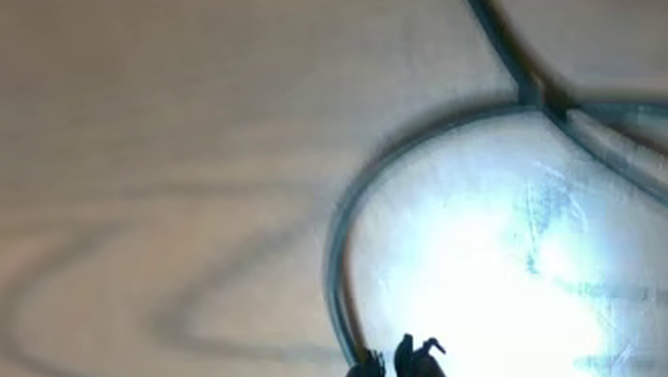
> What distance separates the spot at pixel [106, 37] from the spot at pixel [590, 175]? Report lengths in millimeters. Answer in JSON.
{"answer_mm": 169}
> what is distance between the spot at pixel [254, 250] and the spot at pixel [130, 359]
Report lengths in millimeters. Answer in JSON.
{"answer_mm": 85}
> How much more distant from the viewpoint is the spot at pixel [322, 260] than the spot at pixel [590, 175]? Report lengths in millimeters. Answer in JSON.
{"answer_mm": 43}
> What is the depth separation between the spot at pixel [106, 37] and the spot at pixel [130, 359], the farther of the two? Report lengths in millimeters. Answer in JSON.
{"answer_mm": 47}
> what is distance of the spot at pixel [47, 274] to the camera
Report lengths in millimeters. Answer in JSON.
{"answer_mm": 283}
